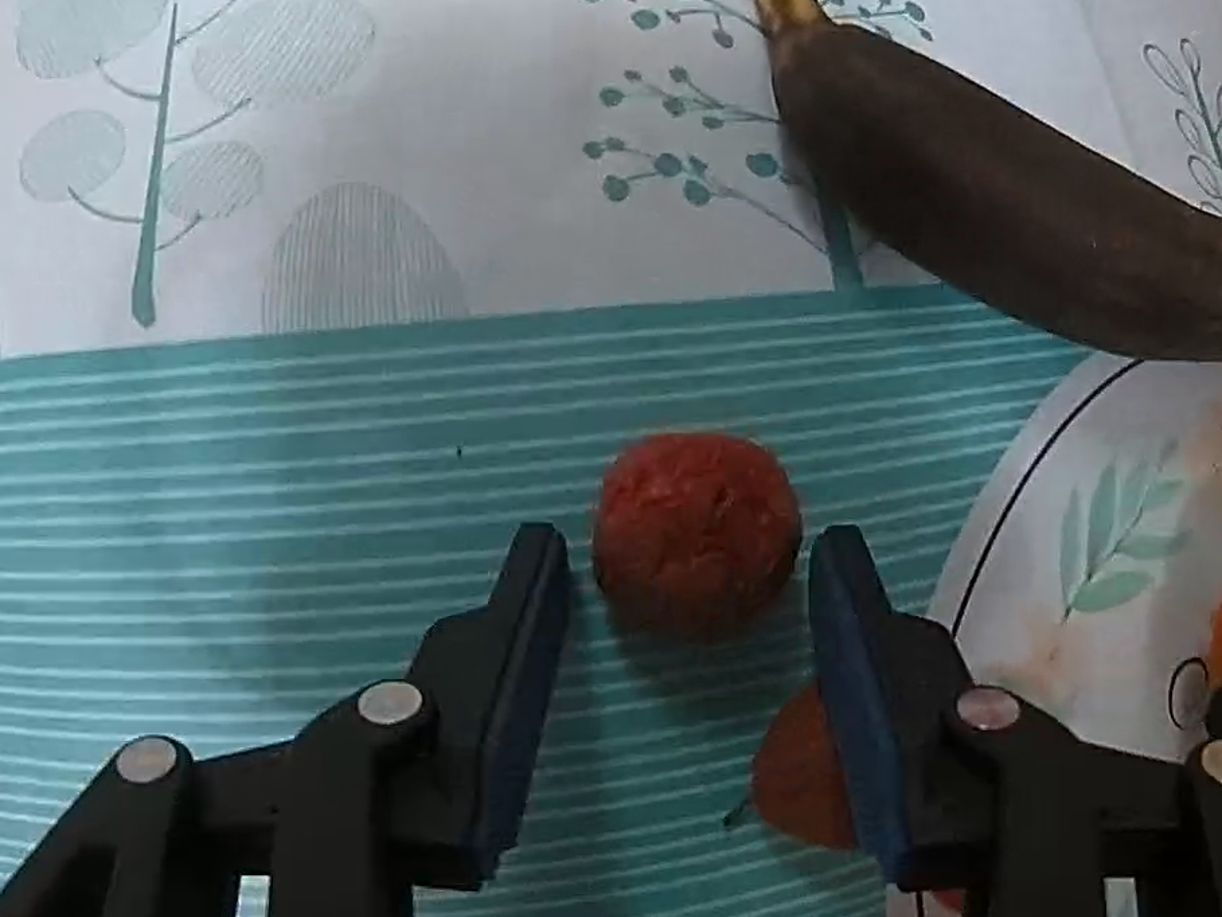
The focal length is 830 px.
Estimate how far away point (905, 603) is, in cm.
13.7
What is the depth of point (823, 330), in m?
0.146
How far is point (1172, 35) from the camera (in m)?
0.194
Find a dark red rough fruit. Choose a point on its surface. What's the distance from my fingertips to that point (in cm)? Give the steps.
Where the fingertips would meet: pixel (675, 558), depth: about 13.1 cm
Dark red rough fruit: pixel (699, 514), depth: about 10.8 cm
Ahead = object depth - fingertip depth = 10.8 - 13.1 = -2.3 cm
Right of the fingertips: about 0.3 cm
Down from the fingertips: about -1.2 cm
Total distance = sqrt(ahead^2 + right^2 + down^2) = sqrt((-2.3)^2 + 0.3^2 + (-1.2)^2) = 2.6 cm
